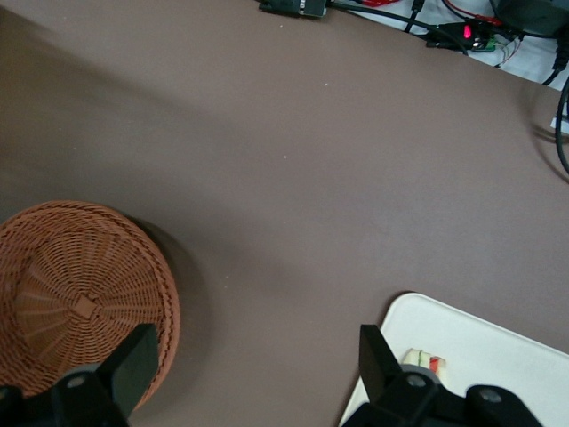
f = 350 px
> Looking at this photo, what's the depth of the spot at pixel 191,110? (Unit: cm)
48 cm
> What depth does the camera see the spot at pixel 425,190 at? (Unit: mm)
462 mm
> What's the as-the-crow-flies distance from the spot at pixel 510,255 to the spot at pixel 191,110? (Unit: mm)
476 mm
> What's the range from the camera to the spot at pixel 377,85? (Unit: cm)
46 cm
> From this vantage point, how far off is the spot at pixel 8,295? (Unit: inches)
19 in
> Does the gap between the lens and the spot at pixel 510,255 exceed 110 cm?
No
